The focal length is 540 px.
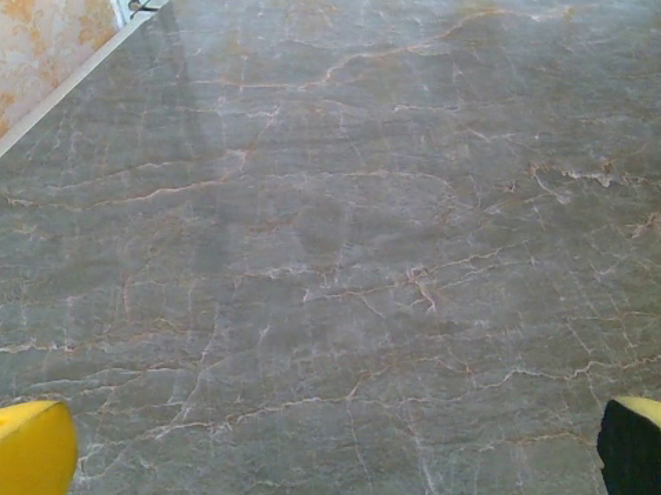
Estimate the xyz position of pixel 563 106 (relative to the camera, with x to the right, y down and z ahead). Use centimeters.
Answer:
(12.6, -7.6, 29.0)

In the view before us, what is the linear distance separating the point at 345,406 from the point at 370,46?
0.24 meters

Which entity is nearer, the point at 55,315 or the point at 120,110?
the point at 55,315

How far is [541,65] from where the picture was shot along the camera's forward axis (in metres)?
0.32

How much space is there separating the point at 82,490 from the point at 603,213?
0.23 metres

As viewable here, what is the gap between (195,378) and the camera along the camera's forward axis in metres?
0.19

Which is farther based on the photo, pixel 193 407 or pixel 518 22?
pixel 518 22

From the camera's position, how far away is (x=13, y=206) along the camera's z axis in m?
0.25

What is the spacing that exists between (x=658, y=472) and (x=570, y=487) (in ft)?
0.31

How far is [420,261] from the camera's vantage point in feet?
0.73

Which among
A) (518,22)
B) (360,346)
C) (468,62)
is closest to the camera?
(360,346)

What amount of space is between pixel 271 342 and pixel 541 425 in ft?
0.31

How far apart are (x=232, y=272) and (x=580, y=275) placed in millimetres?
138

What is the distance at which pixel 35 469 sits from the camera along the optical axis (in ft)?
0.29

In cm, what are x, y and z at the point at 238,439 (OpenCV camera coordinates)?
(-3.0, 6.1, 17.5)

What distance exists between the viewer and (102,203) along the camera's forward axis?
0.818ft

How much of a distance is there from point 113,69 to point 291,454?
0.27 m

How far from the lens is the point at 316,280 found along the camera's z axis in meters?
0.22

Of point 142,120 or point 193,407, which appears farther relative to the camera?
point 142,120

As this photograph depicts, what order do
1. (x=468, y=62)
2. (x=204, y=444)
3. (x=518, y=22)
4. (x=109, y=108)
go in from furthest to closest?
(x=518, y=22)
(x=468, y=62)
(x=109, y=108)
(x=204, y=444)

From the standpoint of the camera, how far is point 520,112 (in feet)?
0.94

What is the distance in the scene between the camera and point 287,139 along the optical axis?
0.911 feet

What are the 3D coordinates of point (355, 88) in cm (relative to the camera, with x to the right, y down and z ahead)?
(1.4, -9.1, 30.7)
